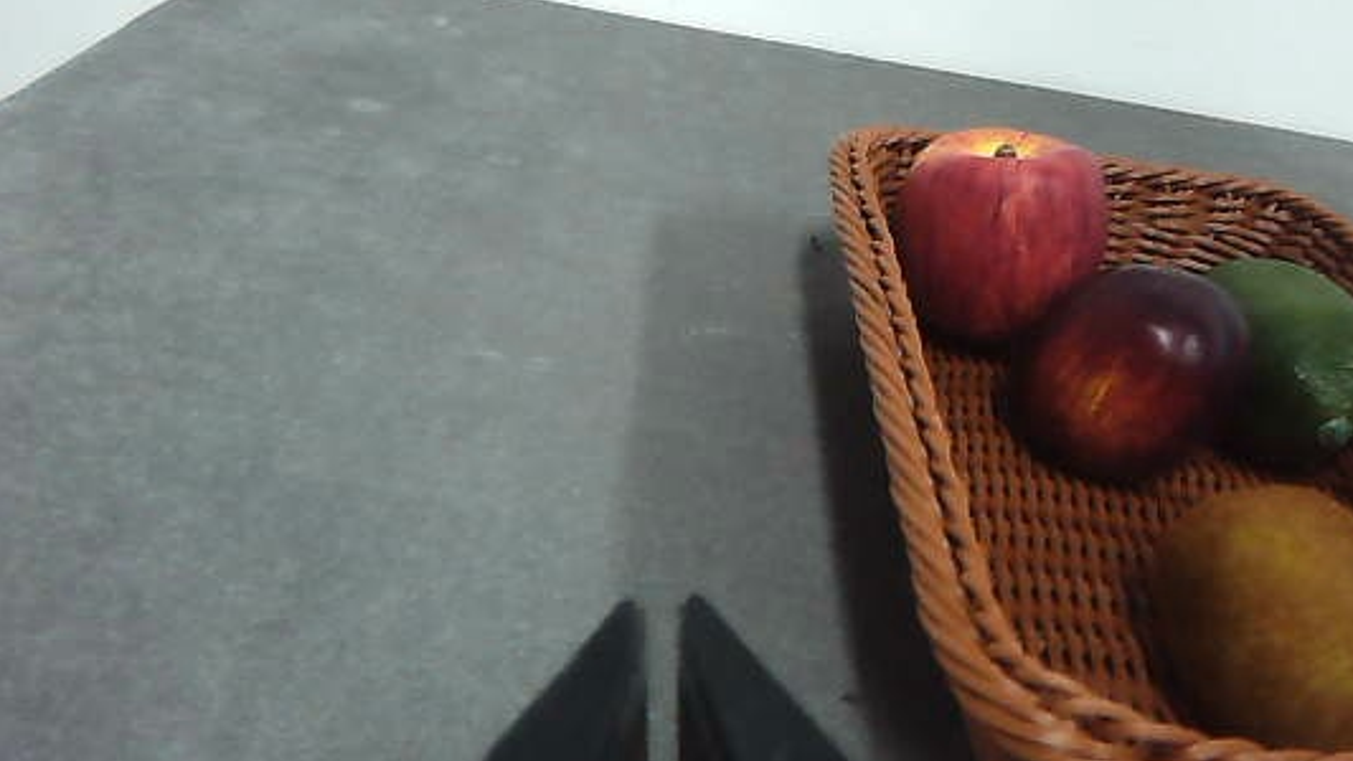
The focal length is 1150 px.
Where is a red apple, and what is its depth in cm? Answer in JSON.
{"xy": [1001, 232], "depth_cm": 36.7}
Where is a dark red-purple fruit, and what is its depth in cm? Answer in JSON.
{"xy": [1128, 369], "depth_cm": 32.2}
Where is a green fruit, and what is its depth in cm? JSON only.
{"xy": [1306, 358], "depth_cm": 34.4}
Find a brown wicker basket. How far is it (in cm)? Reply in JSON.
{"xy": [1026, 587], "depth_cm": 30.7}
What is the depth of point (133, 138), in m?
0.470
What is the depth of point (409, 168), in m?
0.486
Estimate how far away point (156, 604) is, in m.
0.269
